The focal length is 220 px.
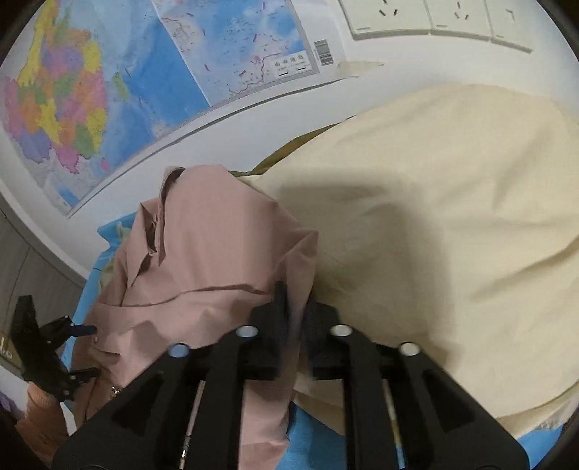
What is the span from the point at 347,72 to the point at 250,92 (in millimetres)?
110

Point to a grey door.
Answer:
(21,274)

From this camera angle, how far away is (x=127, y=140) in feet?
0.882

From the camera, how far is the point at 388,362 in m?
0.063

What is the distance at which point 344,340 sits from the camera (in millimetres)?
70

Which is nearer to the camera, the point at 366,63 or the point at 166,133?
the point at 366,63

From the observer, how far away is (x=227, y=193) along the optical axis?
6.15 inches

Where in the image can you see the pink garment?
[203,253]

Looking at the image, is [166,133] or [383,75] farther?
[166,133]

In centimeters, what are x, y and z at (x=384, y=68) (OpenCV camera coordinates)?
(9.7, -17.0, 16.7)

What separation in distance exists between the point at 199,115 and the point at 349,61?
191 millimetres

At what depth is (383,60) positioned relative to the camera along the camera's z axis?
0.526 ft

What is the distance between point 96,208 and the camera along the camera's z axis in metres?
0.426

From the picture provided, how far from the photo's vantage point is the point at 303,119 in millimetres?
232

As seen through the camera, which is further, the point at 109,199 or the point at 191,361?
the point at 109,199

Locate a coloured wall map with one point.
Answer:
(108, 90)

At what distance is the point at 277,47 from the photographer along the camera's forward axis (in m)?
0.171

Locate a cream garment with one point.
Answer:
[434, 216]

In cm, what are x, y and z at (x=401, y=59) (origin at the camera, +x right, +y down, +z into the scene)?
(11.5, -17.8, 15.3)

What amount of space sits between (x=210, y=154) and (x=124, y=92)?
0.172 meters

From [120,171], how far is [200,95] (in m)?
0.238
